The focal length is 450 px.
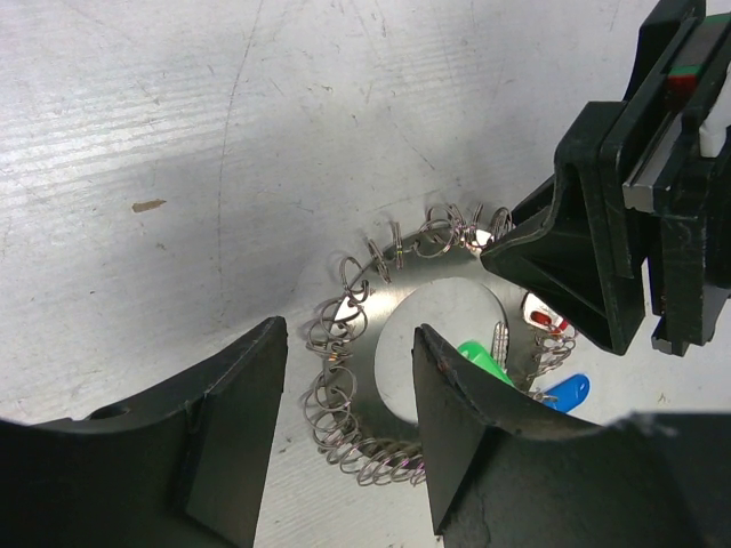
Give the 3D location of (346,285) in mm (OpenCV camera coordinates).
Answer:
(-8, 3, 218)

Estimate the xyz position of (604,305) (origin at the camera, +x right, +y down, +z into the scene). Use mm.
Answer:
(77, 8, 142)

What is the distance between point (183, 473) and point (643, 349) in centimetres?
33.9

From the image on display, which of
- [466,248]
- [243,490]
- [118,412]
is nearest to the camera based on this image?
[118,412]

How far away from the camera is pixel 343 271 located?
0.216 m

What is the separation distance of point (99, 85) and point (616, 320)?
0.199m

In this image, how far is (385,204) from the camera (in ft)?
0.715

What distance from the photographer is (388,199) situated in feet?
0.715

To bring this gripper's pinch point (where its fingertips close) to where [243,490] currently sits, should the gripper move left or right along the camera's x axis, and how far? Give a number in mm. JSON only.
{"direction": "left", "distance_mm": 22}

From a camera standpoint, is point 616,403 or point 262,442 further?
point 616,403

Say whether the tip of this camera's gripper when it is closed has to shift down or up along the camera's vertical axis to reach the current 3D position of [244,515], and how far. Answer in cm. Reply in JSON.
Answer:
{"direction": "down", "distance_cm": 3.8}

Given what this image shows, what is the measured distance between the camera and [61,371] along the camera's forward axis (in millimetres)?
177

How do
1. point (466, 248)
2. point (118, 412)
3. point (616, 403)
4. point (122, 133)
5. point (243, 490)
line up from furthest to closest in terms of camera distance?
point (616, 403), point (466, 248), point (122, 133), point (243, 490), point (118, 412)

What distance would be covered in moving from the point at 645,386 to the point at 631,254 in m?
0.263

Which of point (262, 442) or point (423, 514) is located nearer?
point (262, 442)

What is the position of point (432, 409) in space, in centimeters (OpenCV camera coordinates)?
(1.6, 3.0, 10.4)

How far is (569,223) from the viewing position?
0.455 feet

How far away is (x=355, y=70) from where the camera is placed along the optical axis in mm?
200

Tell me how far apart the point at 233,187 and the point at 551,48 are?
0.601ft

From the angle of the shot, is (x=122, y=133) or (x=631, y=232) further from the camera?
(x=122, y=133)

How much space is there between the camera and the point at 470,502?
68 millimetres

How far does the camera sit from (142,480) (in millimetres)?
56

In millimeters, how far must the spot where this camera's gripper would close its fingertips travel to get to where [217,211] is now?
82

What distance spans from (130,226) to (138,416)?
0.128m

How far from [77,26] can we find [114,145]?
0.135ft

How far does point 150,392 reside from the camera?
87 millimetres

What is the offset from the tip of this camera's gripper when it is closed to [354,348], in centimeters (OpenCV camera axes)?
(0.1, 1.8, 7.7)
